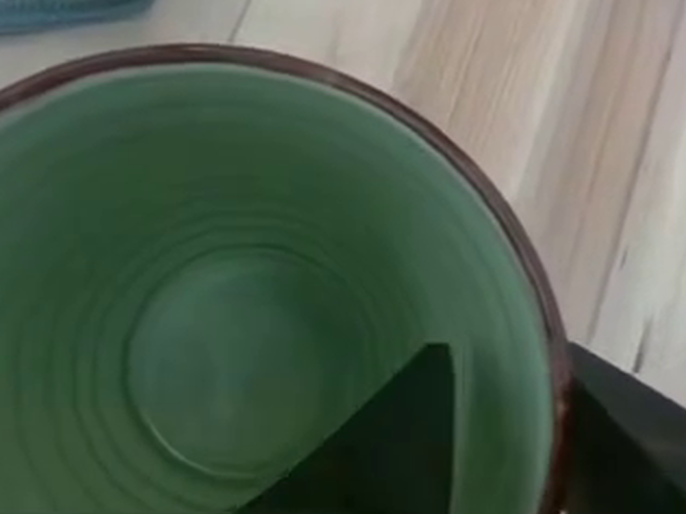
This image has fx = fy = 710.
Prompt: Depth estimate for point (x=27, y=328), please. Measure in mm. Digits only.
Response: 117

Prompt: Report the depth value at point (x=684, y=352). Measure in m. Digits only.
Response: 0.198

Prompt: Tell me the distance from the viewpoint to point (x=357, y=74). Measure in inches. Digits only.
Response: 7.7

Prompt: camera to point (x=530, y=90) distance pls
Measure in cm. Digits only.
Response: 20.0

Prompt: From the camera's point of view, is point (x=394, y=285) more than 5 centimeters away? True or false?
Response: True

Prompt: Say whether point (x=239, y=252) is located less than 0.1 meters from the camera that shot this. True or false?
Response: False

